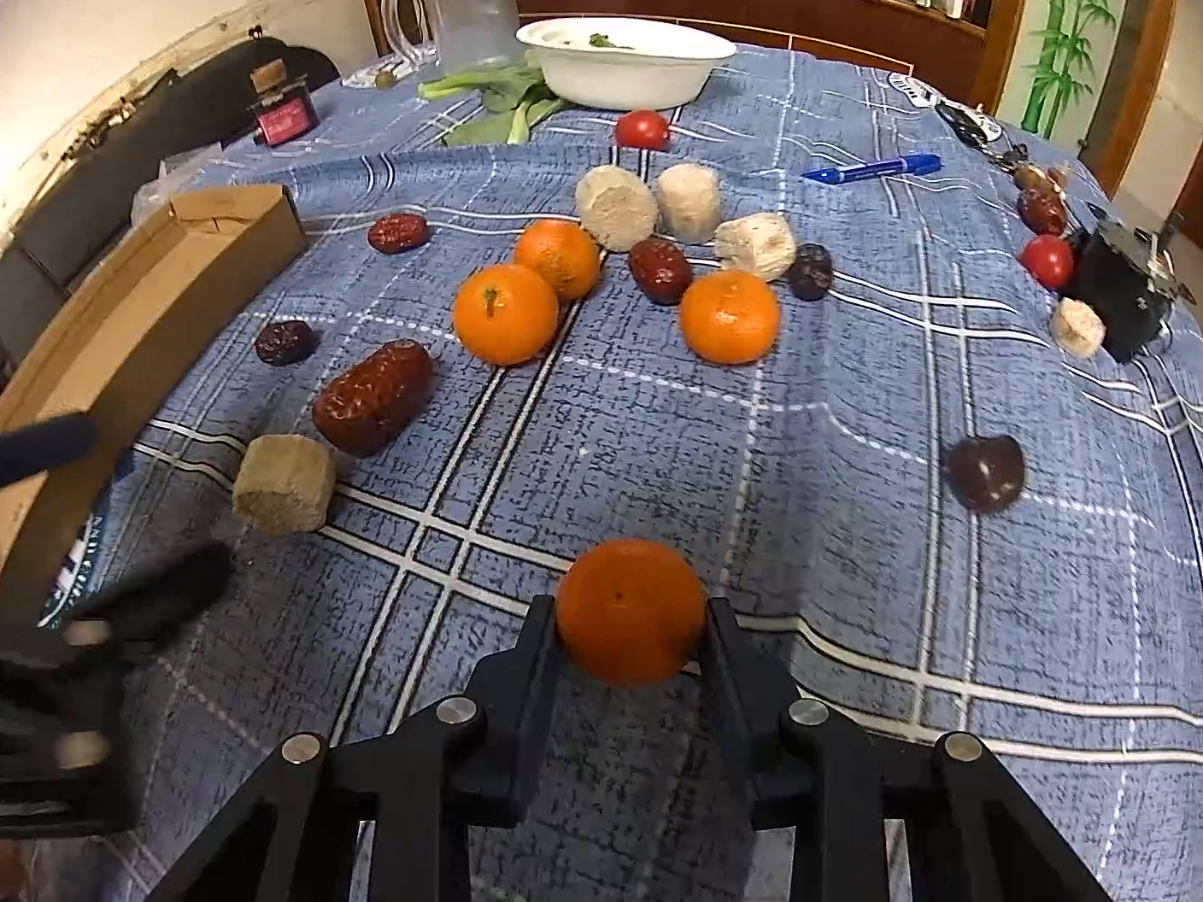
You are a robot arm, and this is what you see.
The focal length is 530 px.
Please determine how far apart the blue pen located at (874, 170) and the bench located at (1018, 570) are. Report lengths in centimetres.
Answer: 24.5 centimetres
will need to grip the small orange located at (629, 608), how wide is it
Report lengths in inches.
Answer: 1.2 inches
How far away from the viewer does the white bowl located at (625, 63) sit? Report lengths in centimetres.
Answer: 24.8 centimetres
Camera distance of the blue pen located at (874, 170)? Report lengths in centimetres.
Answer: 24.9 centimetres
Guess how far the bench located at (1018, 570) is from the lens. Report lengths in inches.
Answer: 5.1 inches
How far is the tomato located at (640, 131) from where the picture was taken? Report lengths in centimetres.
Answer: 24.6 centimetres
